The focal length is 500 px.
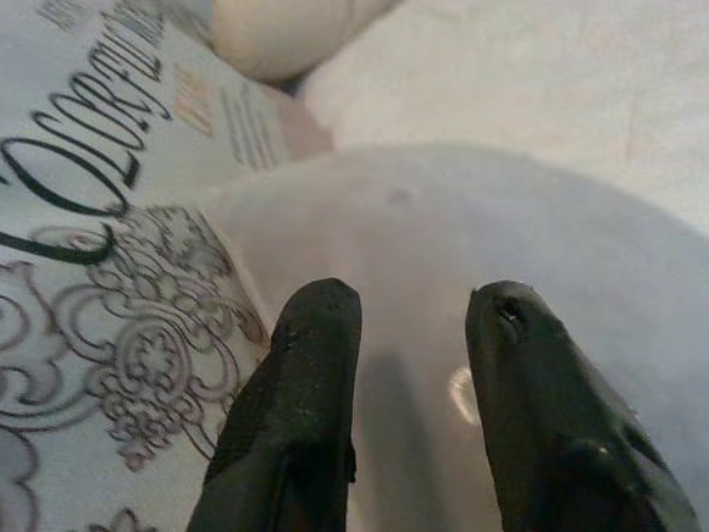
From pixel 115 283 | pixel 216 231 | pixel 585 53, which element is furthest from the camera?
pixel 585 53

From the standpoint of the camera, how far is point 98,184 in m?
0.254

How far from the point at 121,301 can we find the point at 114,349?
0.086 ft

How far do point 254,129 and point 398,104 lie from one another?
0.725 feet

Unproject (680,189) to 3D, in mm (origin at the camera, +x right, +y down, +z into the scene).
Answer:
(232, -54, 351)

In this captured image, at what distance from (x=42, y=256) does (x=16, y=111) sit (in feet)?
0.397

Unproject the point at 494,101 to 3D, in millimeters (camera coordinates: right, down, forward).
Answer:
(154, -180, 549)

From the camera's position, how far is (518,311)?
0.270ft

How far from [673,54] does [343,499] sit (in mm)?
510

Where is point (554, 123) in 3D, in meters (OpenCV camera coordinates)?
(0.189, -0.134, 0.471)

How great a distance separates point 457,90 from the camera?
608mm

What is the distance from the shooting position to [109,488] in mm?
137

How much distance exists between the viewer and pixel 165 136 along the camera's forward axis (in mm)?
363

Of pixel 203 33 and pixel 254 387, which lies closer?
pixel 254 387

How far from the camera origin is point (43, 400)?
0.472ft

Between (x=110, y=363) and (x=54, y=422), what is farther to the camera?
(x=110, y=363)

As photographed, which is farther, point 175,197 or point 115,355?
point 175,197

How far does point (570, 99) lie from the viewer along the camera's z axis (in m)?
0.477

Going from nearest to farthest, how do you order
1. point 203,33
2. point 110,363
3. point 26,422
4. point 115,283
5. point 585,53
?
point 26,422
point 110,363
point 115,283
point 585,53
point 203,33

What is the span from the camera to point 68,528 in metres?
0.123

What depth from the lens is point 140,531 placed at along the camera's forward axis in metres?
0.133

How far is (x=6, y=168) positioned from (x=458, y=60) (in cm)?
56.0

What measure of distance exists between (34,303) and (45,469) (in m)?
0.061
